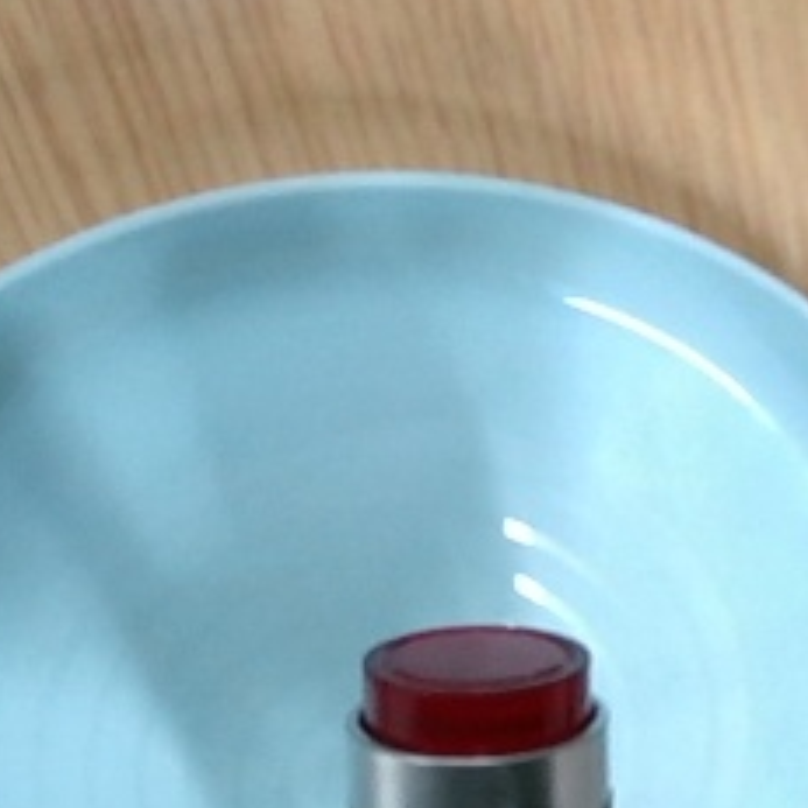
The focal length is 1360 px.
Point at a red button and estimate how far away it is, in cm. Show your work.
Position in the image: (473, 690)
Edges: (365, 690), (589, 690)
Size in pixels = 589 - 365 = 224 px
True size: about 2.2 cm
Distance from the camera = focal length * true size / size in pixels = 1360 * 2.2 / 224 = 13.4 cm
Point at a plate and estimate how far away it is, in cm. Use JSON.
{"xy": [15, 683], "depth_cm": 19.0}
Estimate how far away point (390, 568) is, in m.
0.20
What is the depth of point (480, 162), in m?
0.17
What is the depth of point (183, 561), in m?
0.19
